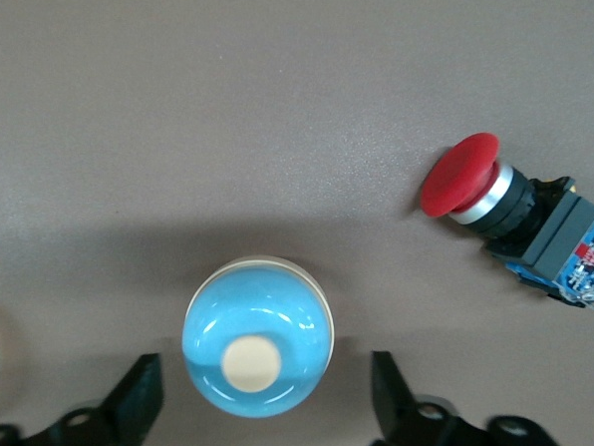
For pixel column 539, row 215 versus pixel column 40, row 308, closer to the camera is pixel column 539, row 215.
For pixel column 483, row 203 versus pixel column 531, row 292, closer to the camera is pixel column 483, row 203.
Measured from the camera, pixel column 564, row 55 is 165 mm away.
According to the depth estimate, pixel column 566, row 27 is 164 mm from the camera.
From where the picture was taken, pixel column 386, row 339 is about 170 mm away.
